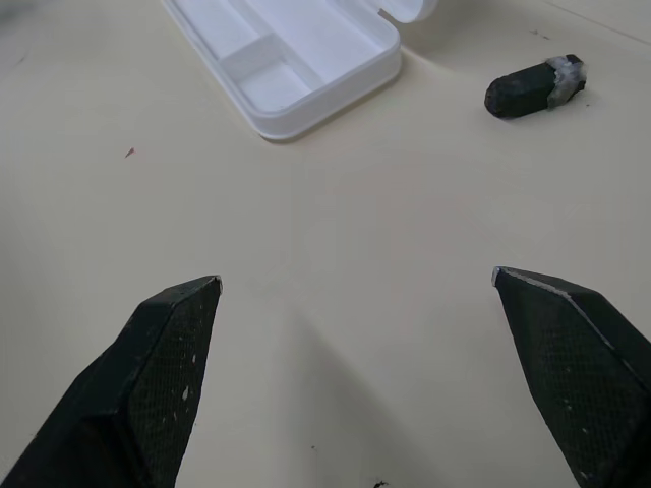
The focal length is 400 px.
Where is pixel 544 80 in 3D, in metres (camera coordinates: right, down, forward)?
(0.099, -0.072, 0.174)

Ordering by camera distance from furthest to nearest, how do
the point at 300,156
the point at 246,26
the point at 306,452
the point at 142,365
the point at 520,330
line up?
the point at 246,26 > the point at 300,156 > the point at 306,452 > the point at 520,330 > the point at 142,365

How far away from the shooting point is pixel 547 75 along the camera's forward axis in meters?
0.175

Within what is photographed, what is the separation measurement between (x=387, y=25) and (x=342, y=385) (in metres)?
0.185

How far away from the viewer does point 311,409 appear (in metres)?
0.136

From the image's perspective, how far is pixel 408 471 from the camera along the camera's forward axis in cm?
11.9

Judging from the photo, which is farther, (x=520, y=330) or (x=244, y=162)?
(x=244, y=162)

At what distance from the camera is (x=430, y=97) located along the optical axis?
0.202 m

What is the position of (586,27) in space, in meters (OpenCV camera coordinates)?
(0.138, -0.112, 0.204)

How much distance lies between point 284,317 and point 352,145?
0.092 meters

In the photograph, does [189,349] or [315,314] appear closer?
[189,349]

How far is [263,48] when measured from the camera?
242mm

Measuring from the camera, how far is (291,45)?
24.0 centimetres

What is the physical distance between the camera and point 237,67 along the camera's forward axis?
23.5 cm

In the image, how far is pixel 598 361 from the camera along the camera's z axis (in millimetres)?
64

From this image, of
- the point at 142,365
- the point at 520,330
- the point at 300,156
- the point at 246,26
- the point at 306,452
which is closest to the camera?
the point at 142,365

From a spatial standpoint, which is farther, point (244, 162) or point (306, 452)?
point (244, 162)

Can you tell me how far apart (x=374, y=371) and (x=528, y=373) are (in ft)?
0.199

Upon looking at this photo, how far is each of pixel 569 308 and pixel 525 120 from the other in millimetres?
141

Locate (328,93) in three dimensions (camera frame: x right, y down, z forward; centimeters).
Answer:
(0.5, -7.7, 20.2)

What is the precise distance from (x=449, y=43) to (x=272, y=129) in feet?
0.355

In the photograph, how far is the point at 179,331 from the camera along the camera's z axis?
75 mm

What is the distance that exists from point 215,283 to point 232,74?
17.3cm
